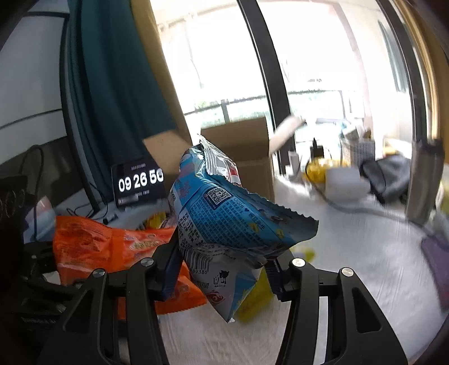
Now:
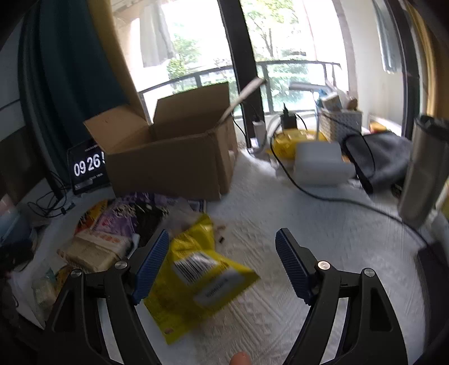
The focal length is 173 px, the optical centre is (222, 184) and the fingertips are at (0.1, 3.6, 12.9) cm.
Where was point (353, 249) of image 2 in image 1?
[373, 242]
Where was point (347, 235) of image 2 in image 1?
[368, 234]
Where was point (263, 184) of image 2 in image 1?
[301, 202]
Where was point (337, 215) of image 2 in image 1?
[359, 221]
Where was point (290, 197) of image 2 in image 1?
[323, 210]
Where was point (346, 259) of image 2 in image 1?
[369, 249]
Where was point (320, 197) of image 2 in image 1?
[345, 209]
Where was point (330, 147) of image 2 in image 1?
[351, 171]
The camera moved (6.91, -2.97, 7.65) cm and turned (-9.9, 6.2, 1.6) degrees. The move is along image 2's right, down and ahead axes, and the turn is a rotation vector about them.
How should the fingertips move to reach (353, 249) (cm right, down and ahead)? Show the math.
In image 1: (373, 242)
Lens distortion: too large to triangulate
Depth by eye ≈ 16.8 cm
Right of the camera ≈ 17.5 cm
Down from the camera ≈ 8.8 cm
Offset = (right, down, depth) - fingertips = (17.5, 8.8, 16.8) - (0.1, 3.6, 12.9) = (17.4, 5.2, 3.9) cm
Is that point where the fingertips would close? no
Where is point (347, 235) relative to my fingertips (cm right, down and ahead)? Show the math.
In image 1: (368, 234)
Lens distortion: too large to triangulate
Depth by eye ≈ 18.8 cm
Right of the camera ≈ 17.7 cm
Down from the camera ≈ 7.3 cm
Offset = (right, down, depth) - fingertips = (17.7, 7.3, 18.8) - (0.1, 3.6, 12.9) = (17.6, 3.7, 5.9) cm
Is that point where the fingertips would close? no
